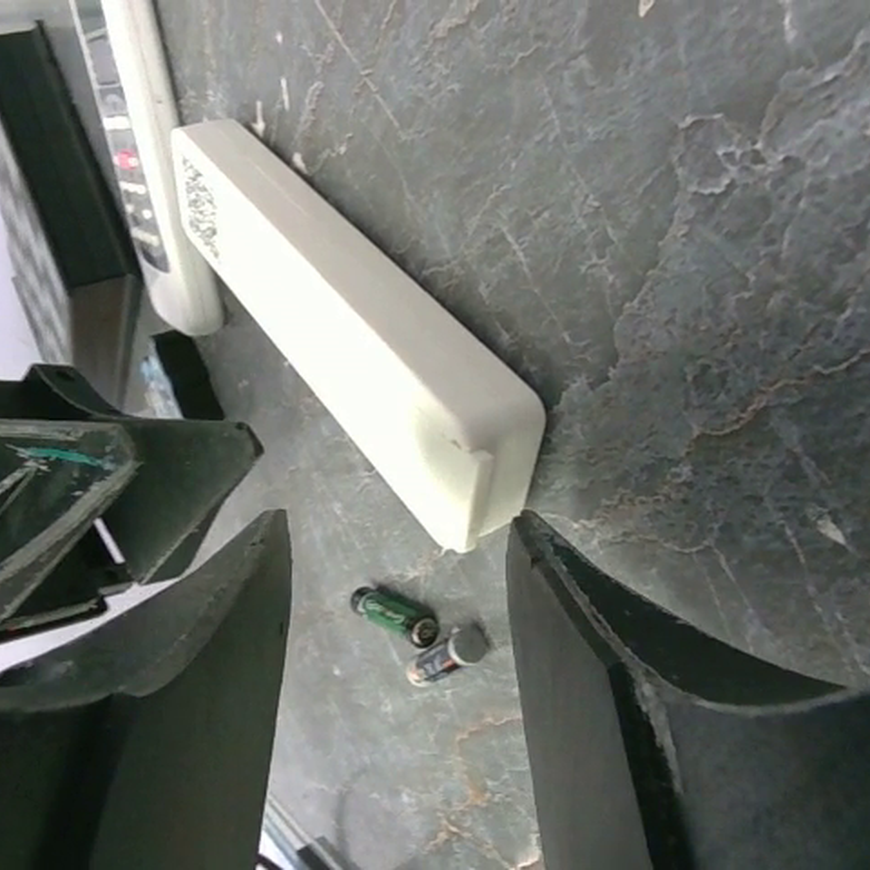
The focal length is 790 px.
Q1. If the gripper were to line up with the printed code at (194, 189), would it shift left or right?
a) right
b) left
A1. b

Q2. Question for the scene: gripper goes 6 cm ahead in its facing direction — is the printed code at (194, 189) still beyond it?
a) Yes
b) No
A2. a

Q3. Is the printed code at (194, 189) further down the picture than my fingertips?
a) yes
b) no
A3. b

